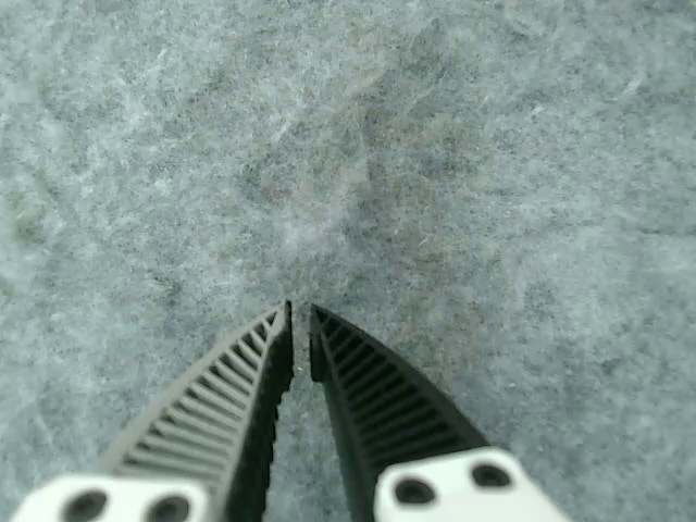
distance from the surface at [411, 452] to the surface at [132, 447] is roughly 5 cm
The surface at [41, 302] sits 14 cm from the camera.
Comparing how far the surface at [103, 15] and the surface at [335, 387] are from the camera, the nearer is the surface at [335, 387].
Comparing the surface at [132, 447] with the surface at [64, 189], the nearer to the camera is the surface at [132, 447].
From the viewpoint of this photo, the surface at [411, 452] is 8 cm away.
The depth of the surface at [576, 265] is 14 cm.
